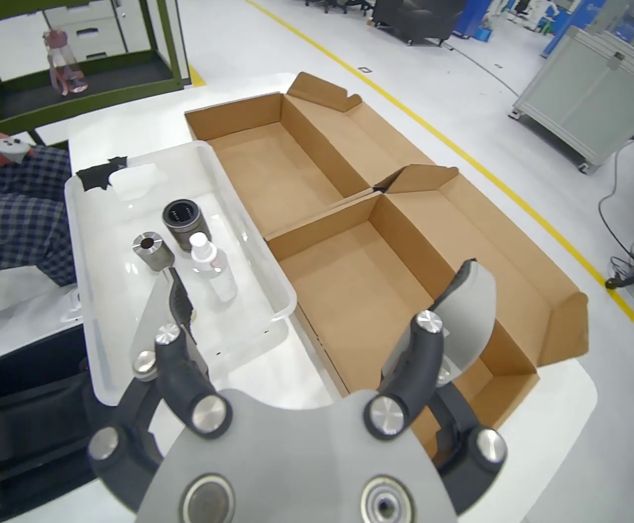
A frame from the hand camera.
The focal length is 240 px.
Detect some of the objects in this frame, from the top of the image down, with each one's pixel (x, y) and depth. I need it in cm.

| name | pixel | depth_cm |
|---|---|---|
| white drawer cabinet | [95, 38] | 127.3 |
| brown cardboard box | [301, 153] | 51.3 |
| silver metal cylinder | [183, 218] | 35.5 |
| silver metal cylinder | [149, 246] | 33.2 |
| white plastic bottle | [211, 262] | 24.9 |
| brown cardboard box | [359, 270] | 38.8 |
| clear plastic bin | [115, 285] | 33.4 |

